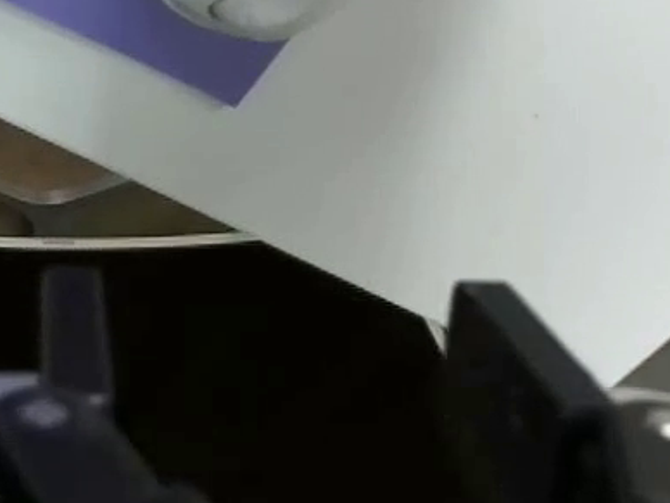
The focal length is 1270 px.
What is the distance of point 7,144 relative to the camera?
133.5cm

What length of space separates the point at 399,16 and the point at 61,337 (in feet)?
1.278

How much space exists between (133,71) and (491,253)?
0.202 metres

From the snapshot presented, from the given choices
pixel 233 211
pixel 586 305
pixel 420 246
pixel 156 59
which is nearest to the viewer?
pixel 156 59

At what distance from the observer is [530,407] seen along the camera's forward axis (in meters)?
0.148

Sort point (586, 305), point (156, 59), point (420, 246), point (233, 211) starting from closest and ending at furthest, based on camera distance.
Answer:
point (156, 59), point (233, 211), point (420, 246), point (586, 305)

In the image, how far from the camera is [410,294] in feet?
2.015

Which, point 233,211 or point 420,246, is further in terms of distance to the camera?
point 420,246

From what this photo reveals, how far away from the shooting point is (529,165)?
1.915ft

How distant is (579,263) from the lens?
24.88 inches

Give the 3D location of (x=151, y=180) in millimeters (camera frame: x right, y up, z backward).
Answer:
(-76, 30, -526)

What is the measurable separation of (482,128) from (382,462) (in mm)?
732

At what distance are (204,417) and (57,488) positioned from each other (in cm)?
113.7

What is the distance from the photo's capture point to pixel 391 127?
0.548 metres

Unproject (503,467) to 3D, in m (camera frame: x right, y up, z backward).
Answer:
(0.019, -0.025, -0.156)

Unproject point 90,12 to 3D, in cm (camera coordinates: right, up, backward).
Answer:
(-9.1, 9.0, -46.7)

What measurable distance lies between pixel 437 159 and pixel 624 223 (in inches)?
4.19

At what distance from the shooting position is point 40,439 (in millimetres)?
117

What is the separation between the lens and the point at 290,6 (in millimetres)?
290

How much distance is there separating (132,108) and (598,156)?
213mm

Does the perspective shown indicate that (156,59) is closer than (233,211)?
Yes

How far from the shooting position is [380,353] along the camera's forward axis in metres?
1.360
